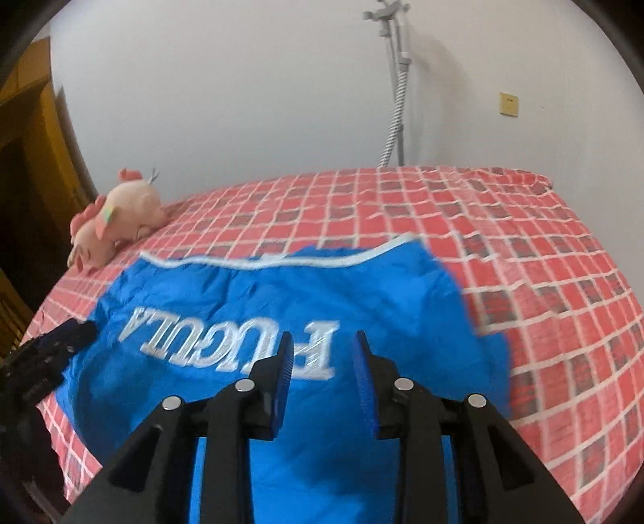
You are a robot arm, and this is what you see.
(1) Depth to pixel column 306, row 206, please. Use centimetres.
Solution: Approximately 43.1 centimetres
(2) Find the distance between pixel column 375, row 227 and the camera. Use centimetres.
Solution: Approximately 34.6 centimetres
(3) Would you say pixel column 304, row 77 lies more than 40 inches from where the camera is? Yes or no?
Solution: No
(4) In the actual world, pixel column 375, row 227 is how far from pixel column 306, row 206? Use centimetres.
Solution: Approximately 14.4 centimetres
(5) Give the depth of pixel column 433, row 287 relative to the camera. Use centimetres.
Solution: Approximately 18.0 centimetres
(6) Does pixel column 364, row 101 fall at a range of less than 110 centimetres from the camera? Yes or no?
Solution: Yes
